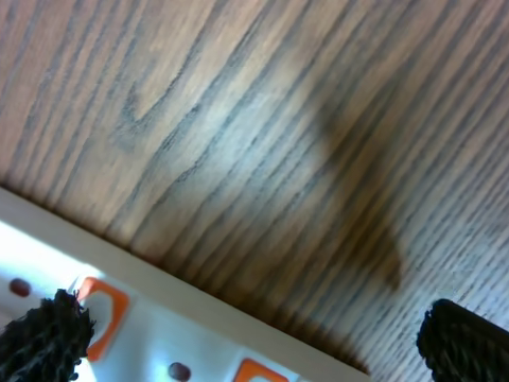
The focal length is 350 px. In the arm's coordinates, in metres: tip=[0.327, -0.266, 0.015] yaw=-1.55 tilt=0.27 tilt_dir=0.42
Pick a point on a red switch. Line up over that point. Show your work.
Red switch: pixel (102, 302)
Spot straight below the gripper: (270, 279)
Error right in the picture ≈ -0.050 m
Error up in the picture ≈ -0.002 m
Picture right, in the arm's axes = (cos(yaw), sin(yaw)) = (cos(-1.55), sin(-1.55)) = (0.021, -1.000)
Picture up, in the arm's axes = (-sin(yaw), cos(yaw)) = (1.000, 0.021)
Move = error right · picture right + error up · picture up = -0.050 · (0.021, -1.000) + (-0.002) · (1.000, 0.021) = (-0.003, 0.050) m
New position = tip + move = (0.327, -0.266) + (-0.003, 0.050) = (0.324, -0.216) m
Length of the move = √((-0.003)² + 0.050²) = 0.050 m
Lined up to begin with (within 0.02 m)? 0.050 ≥ 0.02, so no
